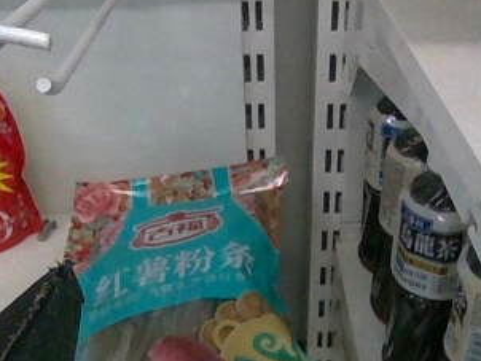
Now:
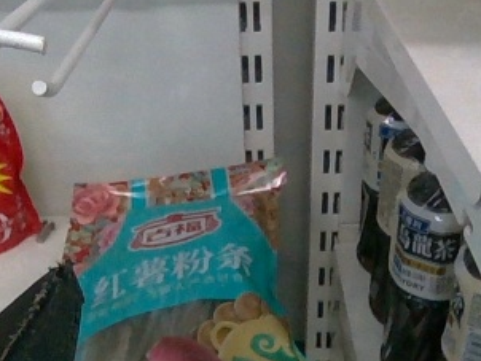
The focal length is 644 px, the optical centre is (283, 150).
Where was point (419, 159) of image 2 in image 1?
[422, 159]
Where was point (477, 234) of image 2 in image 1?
out of view
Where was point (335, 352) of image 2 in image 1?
[336, 351]
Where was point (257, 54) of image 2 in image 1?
[259, 53]
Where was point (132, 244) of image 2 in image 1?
[134, 242]
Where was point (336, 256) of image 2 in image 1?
[338, 256]
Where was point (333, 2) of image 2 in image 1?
[336, 1]
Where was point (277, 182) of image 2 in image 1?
[279, 181]
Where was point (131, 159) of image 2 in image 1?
[133, 158]
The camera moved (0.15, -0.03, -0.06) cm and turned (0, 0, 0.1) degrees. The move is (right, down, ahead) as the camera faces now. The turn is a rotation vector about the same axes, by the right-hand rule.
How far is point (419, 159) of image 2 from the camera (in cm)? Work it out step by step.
In image 1: (422, 159)
Lens distortion: small
Corrected for the turn = (422, 159) rotated by (0, 0, -0.1) degrees = (422, 159)
Disparity in x = 422 - 419 = 3 px, too small to triangulate
Depth by eye: about 47.2 cm
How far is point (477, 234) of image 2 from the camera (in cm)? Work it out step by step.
In image 1: out of view, so can't triangulate
Depth by eye: about 23.2 cm
